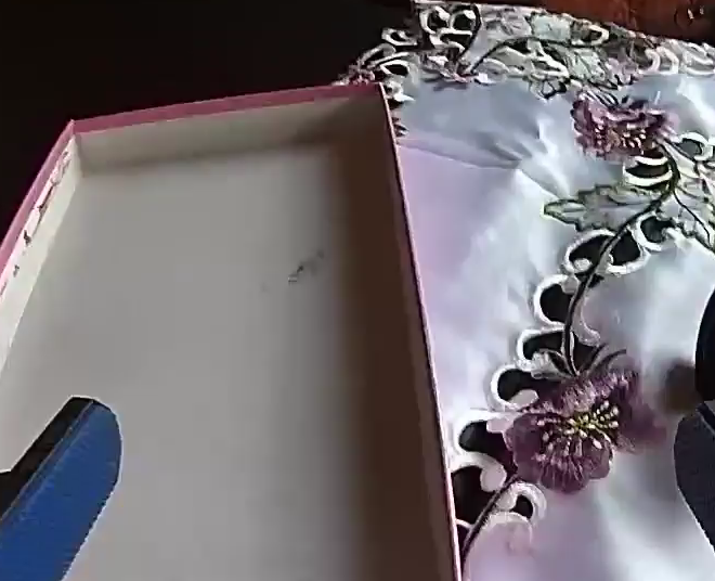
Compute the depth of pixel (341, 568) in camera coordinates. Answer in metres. Somewhere near 0.198 metres.
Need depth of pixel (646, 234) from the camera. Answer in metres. Maybe 0.290 metres.
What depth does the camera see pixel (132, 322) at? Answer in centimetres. Approximately 27.9 centimetres.
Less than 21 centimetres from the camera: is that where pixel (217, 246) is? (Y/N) N.
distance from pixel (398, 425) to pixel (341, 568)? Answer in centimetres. Somewhere around 5.6 centimetres.
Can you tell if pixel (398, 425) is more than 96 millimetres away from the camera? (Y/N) Y.
